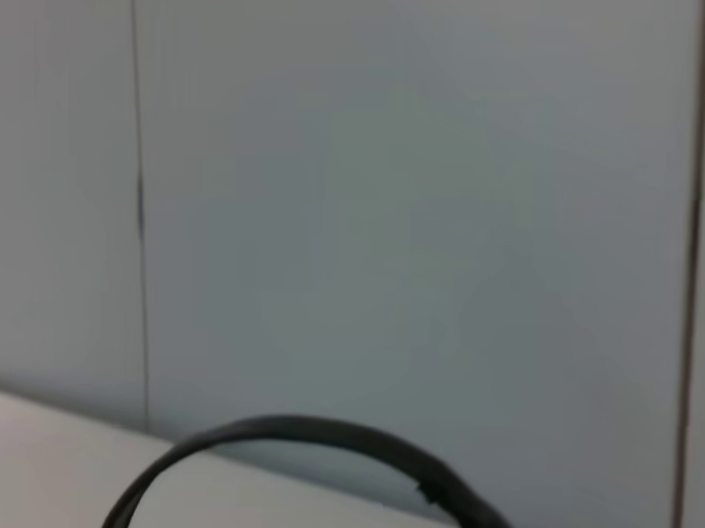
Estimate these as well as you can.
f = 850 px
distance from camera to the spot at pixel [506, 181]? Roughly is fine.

That's 46cm.

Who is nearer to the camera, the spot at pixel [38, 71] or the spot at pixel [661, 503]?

The spot at pixel [661, 503], by the look of it.

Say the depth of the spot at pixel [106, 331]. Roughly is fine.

Around 68cm.

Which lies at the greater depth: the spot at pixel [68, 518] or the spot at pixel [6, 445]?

That's the spot at pixel [6, 445].

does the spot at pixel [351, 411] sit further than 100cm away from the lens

No.

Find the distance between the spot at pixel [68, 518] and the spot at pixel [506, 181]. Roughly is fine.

Close to 32cm.

